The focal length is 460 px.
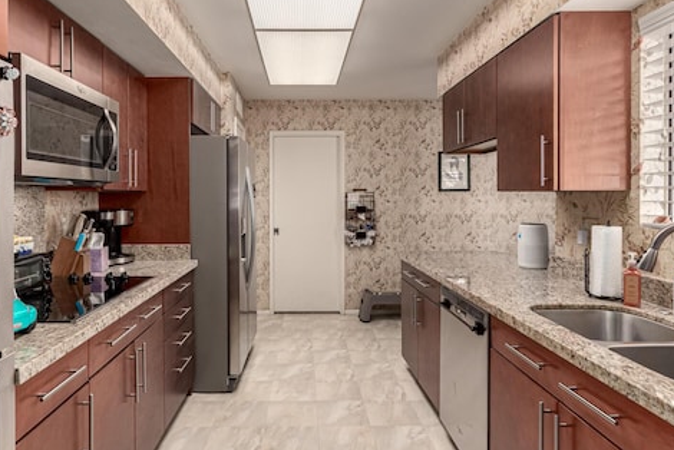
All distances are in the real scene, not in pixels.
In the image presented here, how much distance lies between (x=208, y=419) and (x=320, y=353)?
4.54 ft

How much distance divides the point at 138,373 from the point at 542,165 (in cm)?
207

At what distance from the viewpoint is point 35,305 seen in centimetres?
169

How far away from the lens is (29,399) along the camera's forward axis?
3.93 ft

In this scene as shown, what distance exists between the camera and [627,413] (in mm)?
1196

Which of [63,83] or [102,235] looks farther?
[102,235]

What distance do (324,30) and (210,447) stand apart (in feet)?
8.48

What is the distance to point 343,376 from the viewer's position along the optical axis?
349 cm

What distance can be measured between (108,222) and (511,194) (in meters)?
3.20

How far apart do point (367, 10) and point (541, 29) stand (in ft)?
3.34

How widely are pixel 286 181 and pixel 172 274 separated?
2.91m

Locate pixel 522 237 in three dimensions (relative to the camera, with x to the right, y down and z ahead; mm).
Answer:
(1101, 65, 2841)

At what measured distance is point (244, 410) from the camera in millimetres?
2889

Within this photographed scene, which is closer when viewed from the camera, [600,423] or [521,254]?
[600,423]

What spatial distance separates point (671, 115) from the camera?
1954 mm

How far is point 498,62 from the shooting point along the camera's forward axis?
259 centimetres

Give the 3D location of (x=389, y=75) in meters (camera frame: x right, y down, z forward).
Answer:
(0.47, -1.39, 4.19)

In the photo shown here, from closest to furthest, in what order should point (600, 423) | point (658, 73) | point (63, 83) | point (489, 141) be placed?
point (600, 423) < point (63, 83) < point (658, 73) < point (489, 141)

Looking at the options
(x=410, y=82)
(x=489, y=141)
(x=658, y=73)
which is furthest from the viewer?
(x=410, y=82)

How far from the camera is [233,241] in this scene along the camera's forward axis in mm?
3079

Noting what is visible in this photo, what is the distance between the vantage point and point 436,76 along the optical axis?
14.0ft

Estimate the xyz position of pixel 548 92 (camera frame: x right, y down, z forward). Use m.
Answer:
(0.95, -0.61, 2.12)

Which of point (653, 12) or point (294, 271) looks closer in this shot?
point (653, 12)
